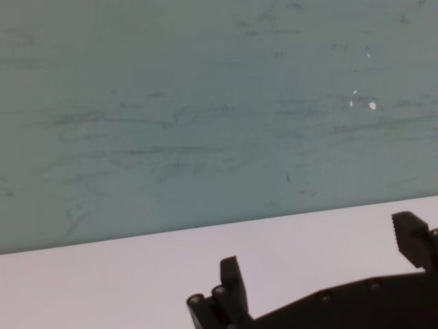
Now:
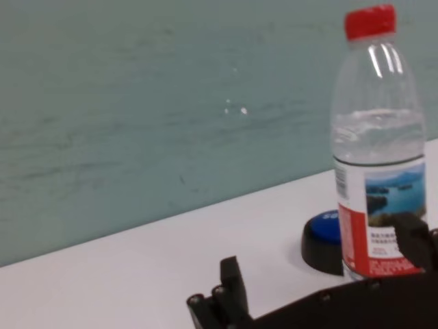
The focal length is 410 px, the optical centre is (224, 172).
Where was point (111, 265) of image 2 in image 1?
[201, 261]
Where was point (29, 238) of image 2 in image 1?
[124, 217]
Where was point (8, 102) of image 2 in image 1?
[120, 73]
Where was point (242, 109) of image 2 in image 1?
[371, 104]
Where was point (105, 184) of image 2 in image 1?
[205, 171]
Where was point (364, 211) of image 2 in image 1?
out of view
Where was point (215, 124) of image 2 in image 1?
[336, 119]
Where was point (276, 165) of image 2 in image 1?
[403, 175]
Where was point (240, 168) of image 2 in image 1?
[358, 174]
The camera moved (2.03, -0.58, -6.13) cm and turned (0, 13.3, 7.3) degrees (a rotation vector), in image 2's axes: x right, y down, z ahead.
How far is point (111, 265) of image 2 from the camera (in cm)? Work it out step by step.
Match in image 1: (201, 261)
Lens distortion: small
Without the rotation = (201, 261) rotated by (0, -13.3, -7.3) degrees = (115, 273)
Parallax in y = 273 - 265 = 8 px, too small to triangulate
Estimated depth ≈ 46.4 cm
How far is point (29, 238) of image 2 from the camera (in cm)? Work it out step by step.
Match in image 1: (124, 217)
Lens distortion: small
Without the rotation = (124, 217) rotated by (0, -13.3, -7.3) degrees = (23, 241)
Parallax in x = 23 - 29 = -6 px, too small to triangulate
Estimated depth ≈ 51.0 cm
